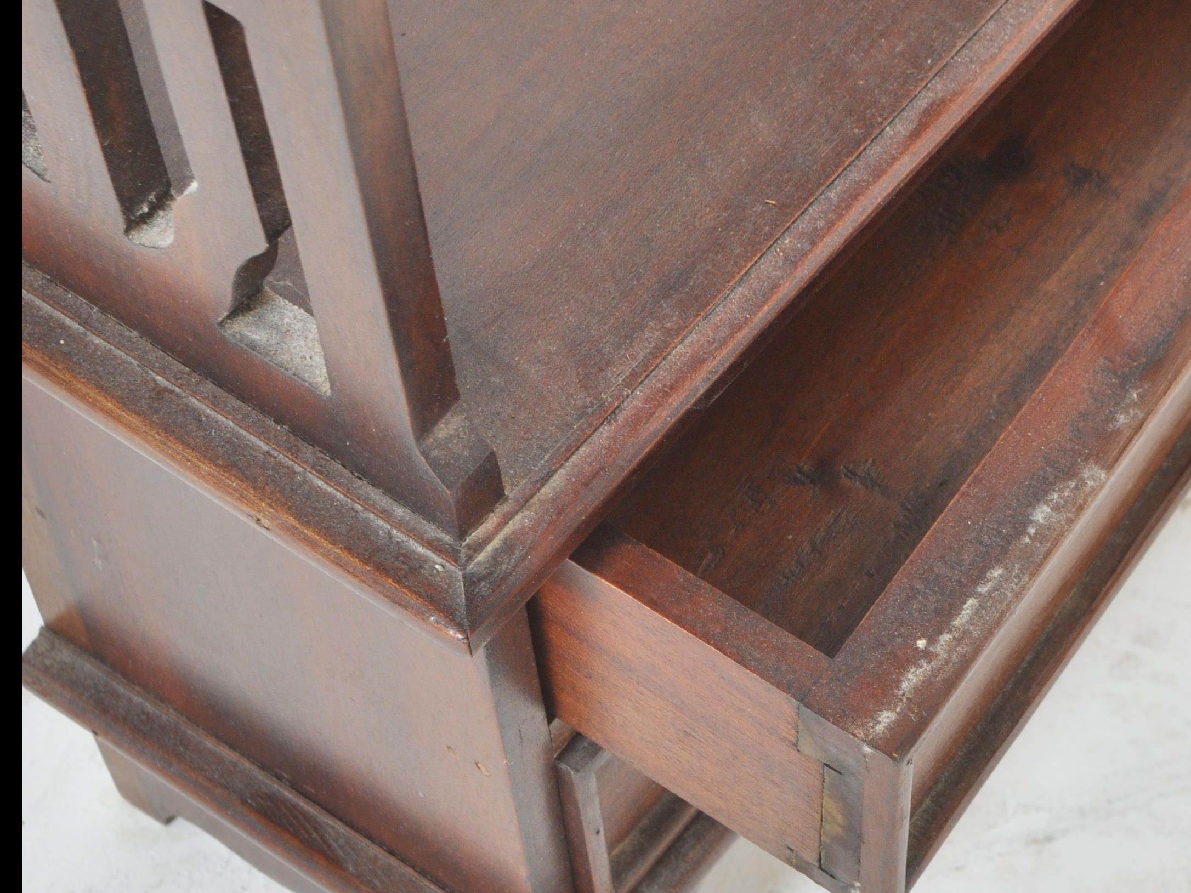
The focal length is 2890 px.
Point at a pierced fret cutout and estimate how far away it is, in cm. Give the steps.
Pixel: (278, 265)
Edge pixels: (222, 11), (295, 376)
Size in the image = √((295 − 222)² + (376 − 11)²) = 372 px
True size ≈ 12.4 cm
Distance from the camera = focal length × true size / size in the image = 2890 × 12.4 / 372 = 96.3 cm
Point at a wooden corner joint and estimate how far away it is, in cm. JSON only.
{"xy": [857, 818], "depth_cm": 100.0}
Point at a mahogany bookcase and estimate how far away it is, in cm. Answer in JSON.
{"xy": [636, 315], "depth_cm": 103.4}
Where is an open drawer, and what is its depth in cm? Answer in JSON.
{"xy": [973, 409], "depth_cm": 115.7}
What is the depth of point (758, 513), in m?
1.121
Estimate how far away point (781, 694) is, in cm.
97.0
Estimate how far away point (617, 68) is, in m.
1.109
